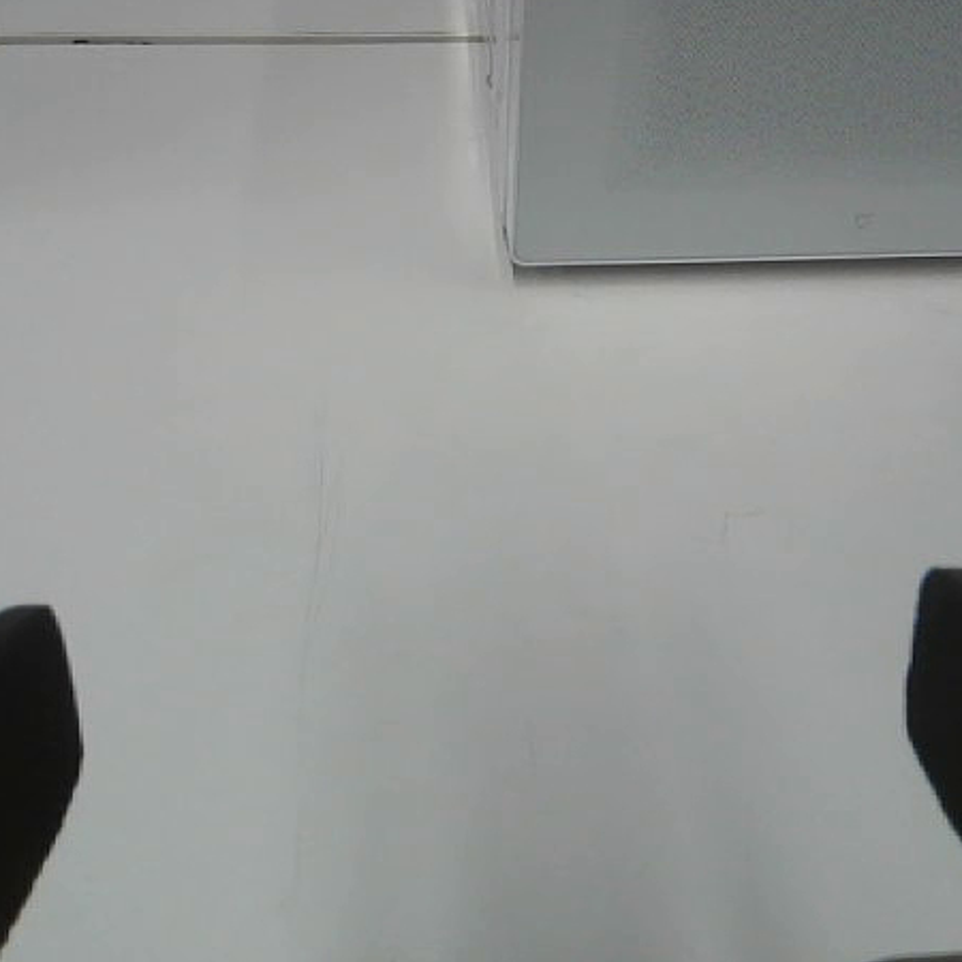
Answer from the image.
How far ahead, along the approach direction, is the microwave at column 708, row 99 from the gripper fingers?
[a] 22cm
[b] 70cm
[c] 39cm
c
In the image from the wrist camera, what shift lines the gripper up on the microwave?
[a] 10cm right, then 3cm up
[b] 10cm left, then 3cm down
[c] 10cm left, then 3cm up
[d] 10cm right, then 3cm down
a
